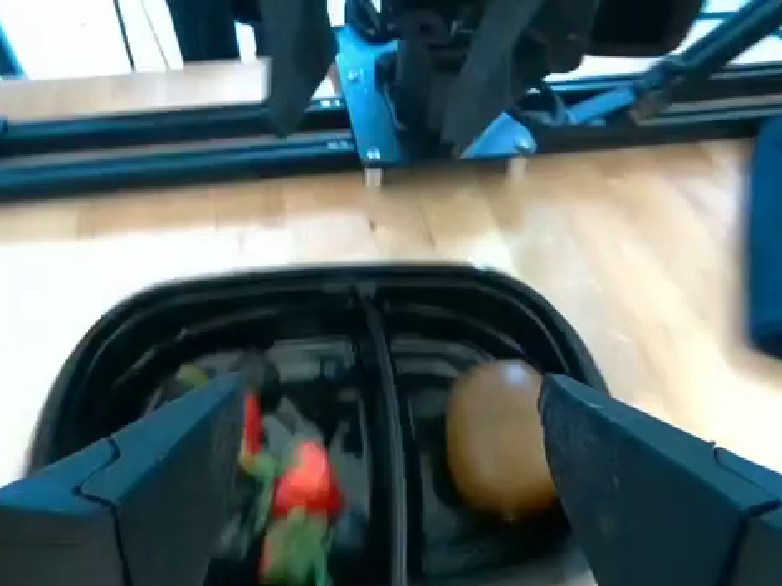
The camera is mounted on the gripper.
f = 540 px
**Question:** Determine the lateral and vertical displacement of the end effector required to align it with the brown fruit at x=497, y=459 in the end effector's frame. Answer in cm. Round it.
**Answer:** Go 5 cm to the right and 8 cm down.

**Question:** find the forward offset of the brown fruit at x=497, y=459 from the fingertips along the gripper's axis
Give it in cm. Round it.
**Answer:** Roughly 9 cm.

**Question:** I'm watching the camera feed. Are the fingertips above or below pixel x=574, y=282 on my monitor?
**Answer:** In the picture, the fingertips are below pixel x=574, y=282.

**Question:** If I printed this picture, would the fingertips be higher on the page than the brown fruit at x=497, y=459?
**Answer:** Yes.

